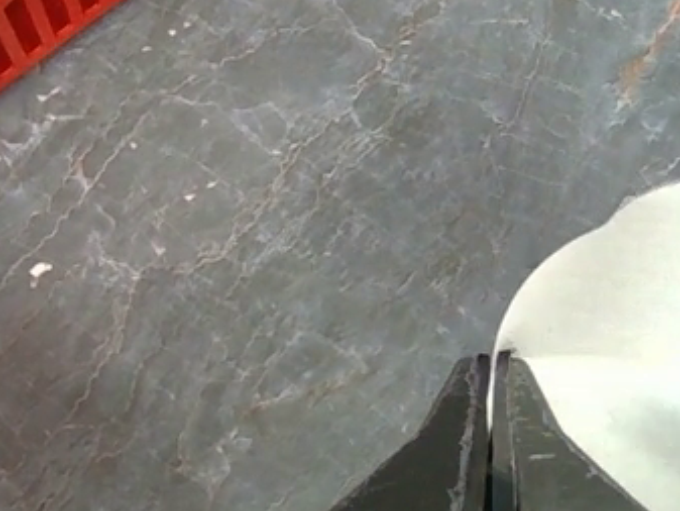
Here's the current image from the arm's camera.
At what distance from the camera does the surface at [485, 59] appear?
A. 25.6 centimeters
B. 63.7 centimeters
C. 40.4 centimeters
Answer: C.
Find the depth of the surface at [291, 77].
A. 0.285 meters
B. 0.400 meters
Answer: B.
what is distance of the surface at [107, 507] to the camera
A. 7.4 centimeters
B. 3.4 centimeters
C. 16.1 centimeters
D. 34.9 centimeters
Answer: D.
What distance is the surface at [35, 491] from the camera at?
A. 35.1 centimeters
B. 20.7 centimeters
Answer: A.
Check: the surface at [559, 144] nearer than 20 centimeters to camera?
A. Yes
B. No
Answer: B.
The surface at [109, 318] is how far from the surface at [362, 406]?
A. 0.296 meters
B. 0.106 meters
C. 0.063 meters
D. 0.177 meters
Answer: B.
